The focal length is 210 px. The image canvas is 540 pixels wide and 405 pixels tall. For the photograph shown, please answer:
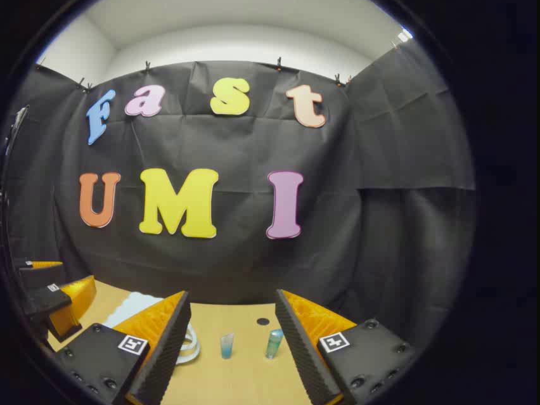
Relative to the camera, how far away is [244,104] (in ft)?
2.870

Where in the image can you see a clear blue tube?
(227, 345)

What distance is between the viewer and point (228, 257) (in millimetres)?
844

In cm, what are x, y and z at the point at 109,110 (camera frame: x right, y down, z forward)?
(-80.0, -59.2, 75.5)

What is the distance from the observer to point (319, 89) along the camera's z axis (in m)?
0.960

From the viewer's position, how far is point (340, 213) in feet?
3.140

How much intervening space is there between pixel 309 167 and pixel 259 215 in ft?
1.083

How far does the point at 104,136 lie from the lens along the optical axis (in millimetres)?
760

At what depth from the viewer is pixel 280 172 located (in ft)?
2.872

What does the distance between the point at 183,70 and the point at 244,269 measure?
3.783 feet

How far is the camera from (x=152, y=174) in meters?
0.787

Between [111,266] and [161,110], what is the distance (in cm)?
89.0

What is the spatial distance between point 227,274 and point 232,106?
86.2 cm

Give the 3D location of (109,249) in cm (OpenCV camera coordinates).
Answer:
(-74.8, 24.1, 74.4)

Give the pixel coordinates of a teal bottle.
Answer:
(274, 343)

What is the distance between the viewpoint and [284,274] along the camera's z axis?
34.60 inches
